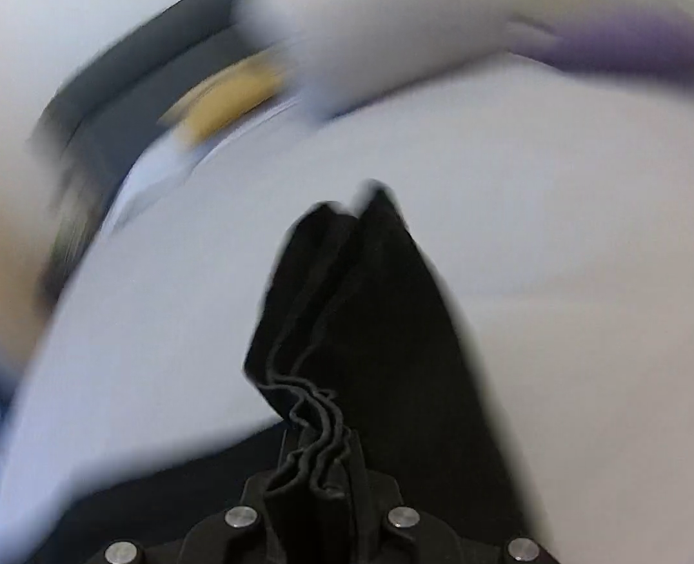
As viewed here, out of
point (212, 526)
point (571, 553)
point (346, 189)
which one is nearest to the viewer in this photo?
point (212, 526)

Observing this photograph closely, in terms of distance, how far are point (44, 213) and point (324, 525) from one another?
2.452 m

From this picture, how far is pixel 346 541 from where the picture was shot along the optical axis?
3.00 inches

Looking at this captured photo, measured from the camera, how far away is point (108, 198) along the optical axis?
174.5cm

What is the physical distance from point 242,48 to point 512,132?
65.72 inches

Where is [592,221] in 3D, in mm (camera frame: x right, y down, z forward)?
(253, -70, 351)

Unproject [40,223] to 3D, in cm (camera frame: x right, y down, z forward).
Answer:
(-174.6, -40.6, 177.6)

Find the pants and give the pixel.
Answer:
(356, 304)

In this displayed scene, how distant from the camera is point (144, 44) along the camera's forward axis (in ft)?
5.021

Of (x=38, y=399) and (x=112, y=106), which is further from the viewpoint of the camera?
(x=112, y=106)

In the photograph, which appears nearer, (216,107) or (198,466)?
(198,466)

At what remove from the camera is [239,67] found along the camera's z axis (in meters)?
1.489

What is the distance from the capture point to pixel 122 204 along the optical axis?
144.8cm

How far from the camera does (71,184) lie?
176.0 cm

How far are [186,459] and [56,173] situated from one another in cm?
215.7

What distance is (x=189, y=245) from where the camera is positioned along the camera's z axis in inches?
29.49

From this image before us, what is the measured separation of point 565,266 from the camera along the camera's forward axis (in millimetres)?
323

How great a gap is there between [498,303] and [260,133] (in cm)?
116.0
